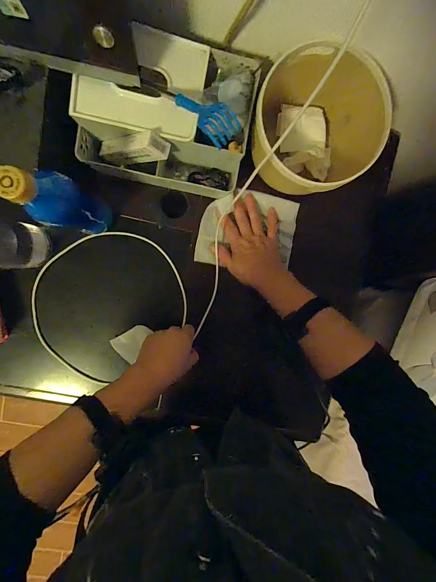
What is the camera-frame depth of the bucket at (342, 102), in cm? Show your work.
Opposite edges: (322, 40), (322, 192)
Physical size across the line of sight ≈ 22.7 cm
Apparent size = 192 − 40 = 152 px
Focal length ≈ 280 px
Distance = focal length × physical size / apparent size = 280 × 22.7 / 152 = 41.8 cm
